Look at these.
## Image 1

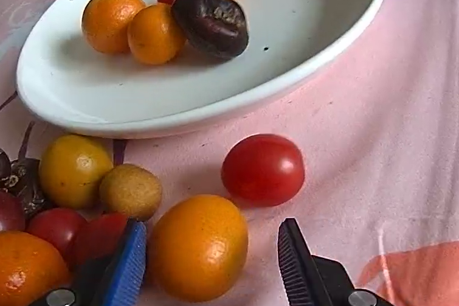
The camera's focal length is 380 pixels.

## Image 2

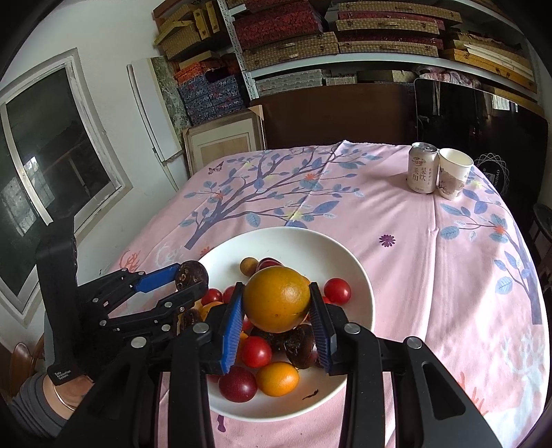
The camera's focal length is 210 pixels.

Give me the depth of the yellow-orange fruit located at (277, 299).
9.7 cm

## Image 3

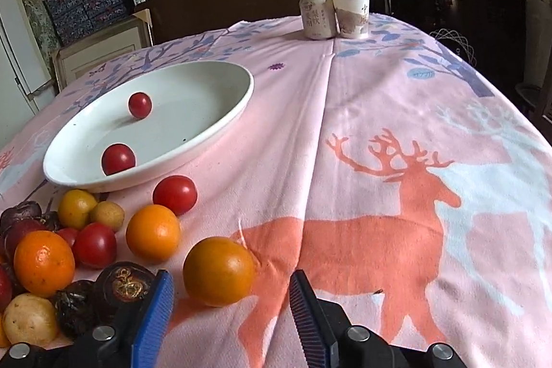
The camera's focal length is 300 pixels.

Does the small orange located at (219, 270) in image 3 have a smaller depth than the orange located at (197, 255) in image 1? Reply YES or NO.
NO

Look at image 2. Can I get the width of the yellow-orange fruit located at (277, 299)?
3.4 cm

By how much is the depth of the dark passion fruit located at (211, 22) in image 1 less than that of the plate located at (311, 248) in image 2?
9.5 cm

